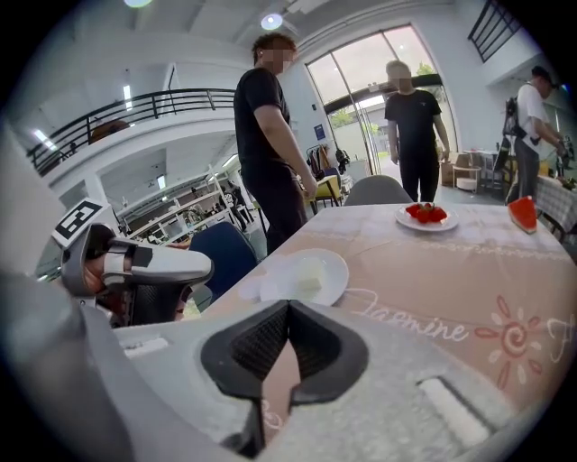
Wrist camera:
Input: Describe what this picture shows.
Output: A gripper is in front of a table with plates and food on it, while three people stand in a bright, high-ceilinged room beyond.
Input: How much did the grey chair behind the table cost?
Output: The photo doesn't show what the chair cost, so I can't tell.
Input: At what distance from the camera does the plate seen at (337,272) appear? Tell me briefly.
Output: I'd say 208 mm.
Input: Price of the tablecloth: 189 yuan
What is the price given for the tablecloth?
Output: 189 yuan
Input: dist the plate seen at (337,272) to the table seen at (406,280)? Tell me briefly.
Output: Somewhere around 102 mm.
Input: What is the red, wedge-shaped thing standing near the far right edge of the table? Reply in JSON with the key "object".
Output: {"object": "watermelon slice"}
